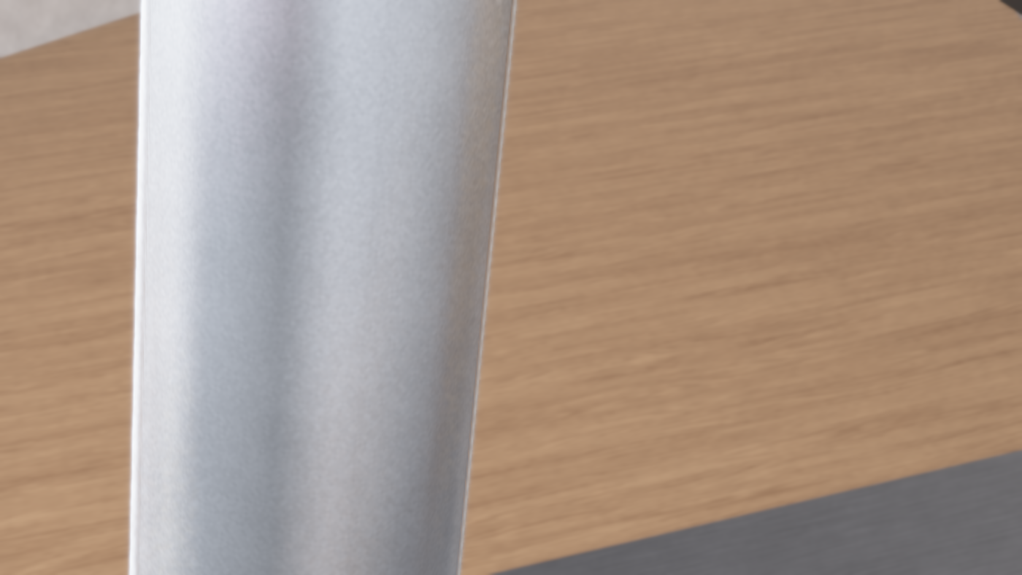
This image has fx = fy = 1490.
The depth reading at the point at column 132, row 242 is one hundred four inches.
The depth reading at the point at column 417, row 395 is eight inches.
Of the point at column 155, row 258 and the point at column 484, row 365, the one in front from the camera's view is the point at column 155, row 258.
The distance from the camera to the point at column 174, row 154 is seven inches.
